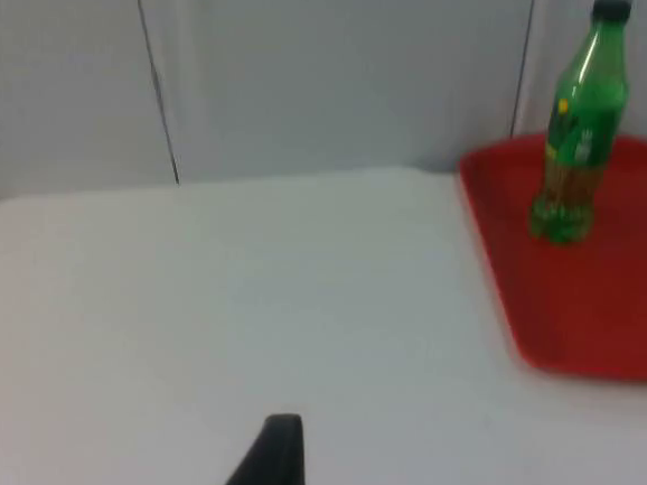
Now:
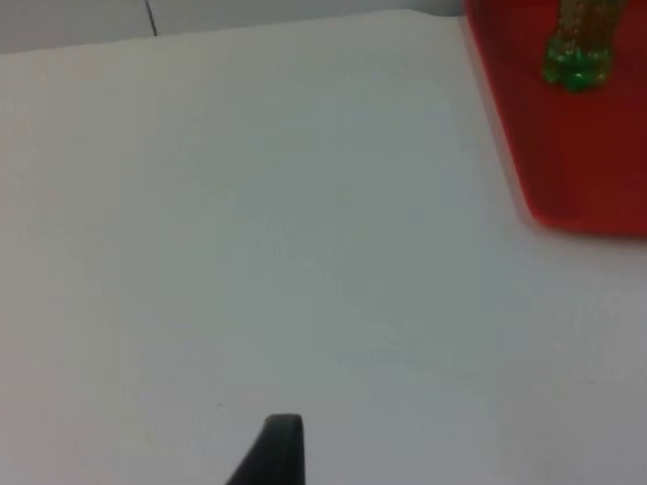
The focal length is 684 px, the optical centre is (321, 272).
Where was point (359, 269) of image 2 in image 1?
[361, 408]
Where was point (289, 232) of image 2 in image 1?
[294, 370]
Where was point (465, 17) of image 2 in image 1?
[459, 175]
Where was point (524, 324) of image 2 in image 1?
[519, 468]
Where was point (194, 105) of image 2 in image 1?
[209, 248]
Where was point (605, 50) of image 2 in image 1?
[586, 210]
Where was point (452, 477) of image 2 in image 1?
out of view
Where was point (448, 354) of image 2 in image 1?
out of view
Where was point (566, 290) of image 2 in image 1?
[558, 436]
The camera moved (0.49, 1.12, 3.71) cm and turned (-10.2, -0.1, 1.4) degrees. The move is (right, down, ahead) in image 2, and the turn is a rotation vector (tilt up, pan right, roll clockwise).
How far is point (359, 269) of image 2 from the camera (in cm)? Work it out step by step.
In image 1: (361, 408)
Lens distortion: small
Corrected for the turn = (361, 408) rotated by (10.2, 0.1, -1.4) degrees = (363, 283)
Shift in y = 283 - 269 = 14 px
Pixels from centre = 283 - 272 = 11 px
Depth = (focal length * move down - pixels from centre * move ahead) / shift = (684 * 1.12 - 11 * 3.71) / 14 = (766.08 - 40.81) / 14 = 725.27 / 14 = 51.8 cm
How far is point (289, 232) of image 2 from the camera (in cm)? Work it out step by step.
In image 1: (294, 370)
Lens distortion: small
Corrected for the turn = (294, 370) rotated by (10.2, 0.1, -1.4) degrees = (296, 248)
Shift in y = 248 - 232 = 16 px
Pixels from centre = 248 - 272 = -24 px
Depth = (focal length * move down - pixels from centre * move ahead) / shift = (684 * 1.12 - (-24) * 3.71) / 16 = (766.08 - (-89.04)) / 16 = 855.12 / 16 = 53.4 cm
